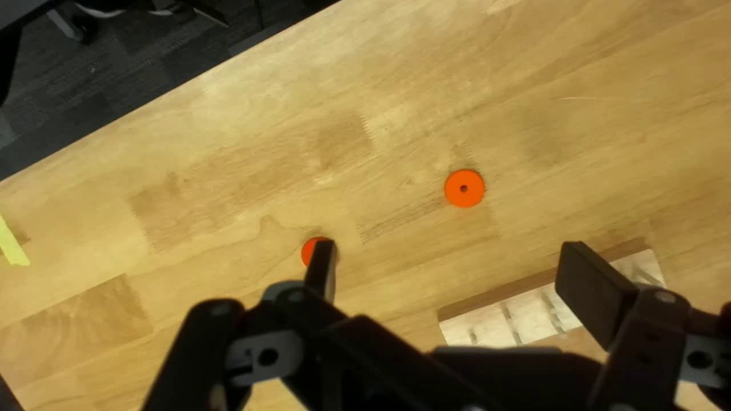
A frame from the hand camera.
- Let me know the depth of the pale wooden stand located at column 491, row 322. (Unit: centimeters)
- 43.4 cm
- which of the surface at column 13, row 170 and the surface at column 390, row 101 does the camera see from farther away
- the surface at column 13, row 170
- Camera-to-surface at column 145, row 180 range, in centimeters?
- 45.1 cm
